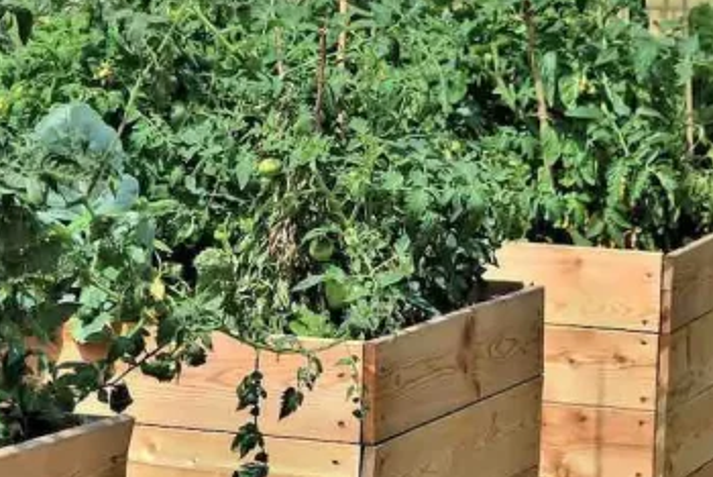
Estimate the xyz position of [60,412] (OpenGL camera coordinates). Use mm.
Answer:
(-372, -219, -4853)

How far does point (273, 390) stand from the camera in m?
5.94

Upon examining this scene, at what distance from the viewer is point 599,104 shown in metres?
8.34

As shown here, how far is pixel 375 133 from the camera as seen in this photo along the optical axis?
6629 millimetres

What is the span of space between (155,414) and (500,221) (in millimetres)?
985

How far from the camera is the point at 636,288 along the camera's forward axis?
26.0ft

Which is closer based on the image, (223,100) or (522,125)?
(223,100)

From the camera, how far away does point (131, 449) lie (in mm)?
6101

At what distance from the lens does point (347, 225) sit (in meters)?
6.22

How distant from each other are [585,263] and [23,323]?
3.33 meters

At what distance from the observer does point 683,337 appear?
26.7 feet

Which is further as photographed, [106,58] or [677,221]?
[677,221]

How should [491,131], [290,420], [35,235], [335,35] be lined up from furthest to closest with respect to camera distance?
[491,131], [335,35], [290,420], [35,235]

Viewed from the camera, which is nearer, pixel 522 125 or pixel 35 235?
pixel 35 235

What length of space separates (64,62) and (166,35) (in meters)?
0.27

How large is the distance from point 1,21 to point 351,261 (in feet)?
3.65

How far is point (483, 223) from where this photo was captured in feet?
21.8

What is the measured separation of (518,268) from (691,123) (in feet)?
4.02

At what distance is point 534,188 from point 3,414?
11.1 ft

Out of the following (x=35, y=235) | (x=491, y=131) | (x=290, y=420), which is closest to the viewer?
(x=35, y=235)

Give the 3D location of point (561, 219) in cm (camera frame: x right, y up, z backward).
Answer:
(43, 4, -824)

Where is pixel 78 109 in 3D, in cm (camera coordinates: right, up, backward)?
(-38, 18, -530)

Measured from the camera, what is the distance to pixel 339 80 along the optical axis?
255 inches
